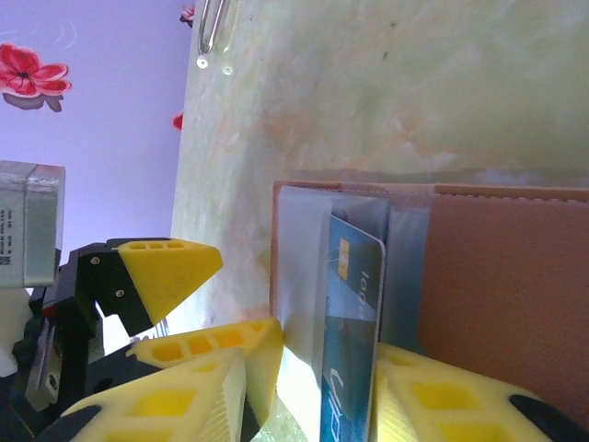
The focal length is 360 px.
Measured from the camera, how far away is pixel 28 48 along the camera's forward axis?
0.514 metres

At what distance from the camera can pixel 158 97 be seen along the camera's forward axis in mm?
598

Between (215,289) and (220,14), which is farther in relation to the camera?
(220,14)

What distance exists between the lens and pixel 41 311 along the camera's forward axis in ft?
0.529

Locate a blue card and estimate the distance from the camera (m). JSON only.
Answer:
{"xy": [354, 313], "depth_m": 0.098}

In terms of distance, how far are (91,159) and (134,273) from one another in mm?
442

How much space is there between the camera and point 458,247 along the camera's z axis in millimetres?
90

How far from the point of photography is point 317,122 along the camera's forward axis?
16.6 centimetres

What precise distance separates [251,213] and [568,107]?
18.6 cm

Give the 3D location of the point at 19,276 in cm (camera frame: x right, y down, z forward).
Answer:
(-9.9, 2.0, 12.7)

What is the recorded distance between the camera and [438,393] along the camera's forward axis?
2.80 inches

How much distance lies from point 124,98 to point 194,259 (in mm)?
460

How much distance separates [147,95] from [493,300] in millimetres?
630

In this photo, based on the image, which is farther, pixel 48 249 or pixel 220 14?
pixel 220 14

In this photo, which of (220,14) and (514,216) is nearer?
(514,216)

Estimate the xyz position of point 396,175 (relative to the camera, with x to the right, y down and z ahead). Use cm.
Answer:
(3.2, -1.5, 11.6)

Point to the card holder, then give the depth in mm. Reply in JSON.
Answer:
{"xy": [506, 276], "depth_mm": 78}

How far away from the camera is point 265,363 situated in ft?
0.461

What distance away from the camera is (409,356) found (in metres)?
0.081
